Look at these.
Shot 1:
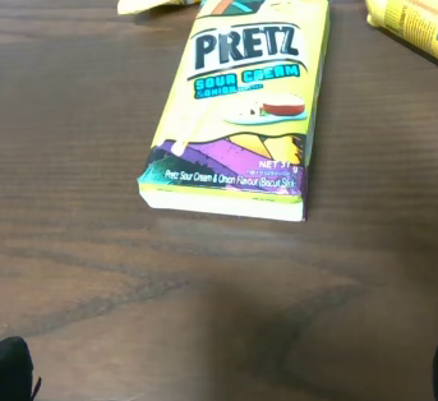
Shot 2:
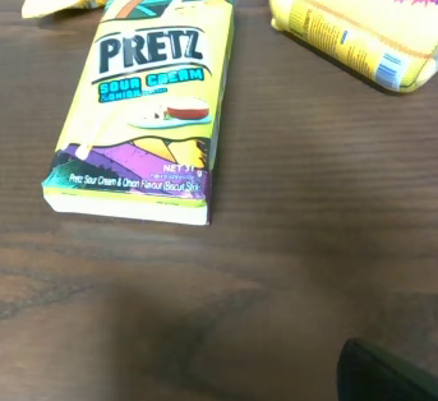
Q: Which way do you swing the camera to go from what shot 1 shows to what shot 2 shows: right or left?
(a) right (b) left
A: a
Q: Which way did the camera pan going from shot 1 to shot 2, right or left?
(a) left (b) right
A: b
